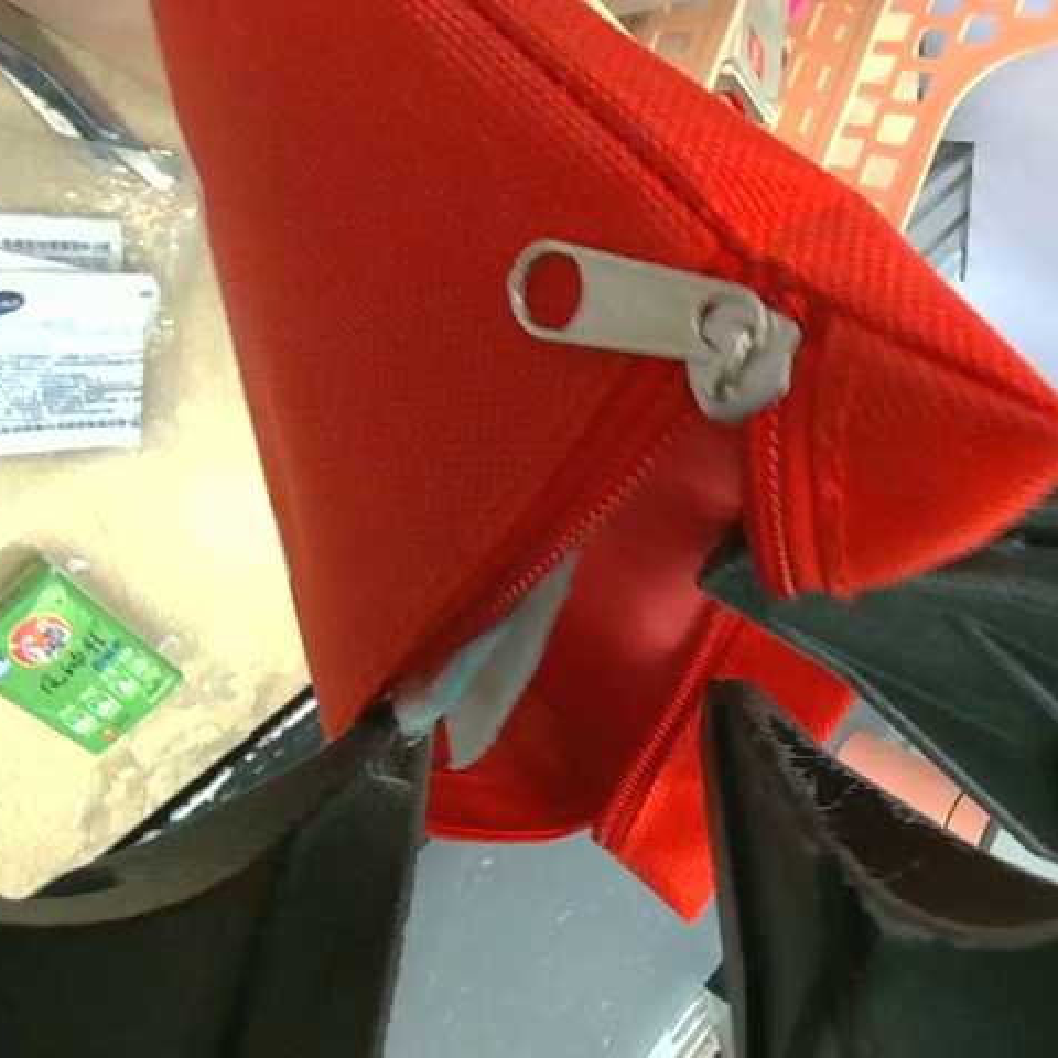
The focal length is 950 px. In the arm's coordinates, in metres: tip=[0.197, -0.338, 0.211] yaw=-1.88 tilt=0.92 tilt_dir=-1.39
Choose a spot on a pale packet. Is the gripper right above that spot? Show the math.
Pale packet: pixel (490, 673)
Spot straight below the gripper: (80, 433)
Gap right in the image ≈ -0.015 m, after correcting for the viewing angle (in raw pixels, the point is right of the landing spot)
Gap up in the image ≈ 0.012 m, after correcting for the viewing angle (in raw pixels, the point is below the landing spot)
Image right, in the arm's axes = (cos(yaw), sin(yaw)) = (cos(-1.88), sin(-1.88)) = (-0.304, -0.953)
Image up, in the arm's axes = (-sin(yaw), cos(yaw)) = (0.953, -0.304)
Move = gap right × image right + gap up × image up = -0.015 × (-0.304, -0.953) + 0.012 × (0.953, -0.304) = (0.016, 0.011) m
Target = tip + move = (0.197, -0.338) + (0.016, 0.011) = (0.213, -0.327) m
Length of the move = √(0.016² + 0.011²) = 0.019 m
Lined up (within 0.02 m)? 0.019 < 0.02, so yes
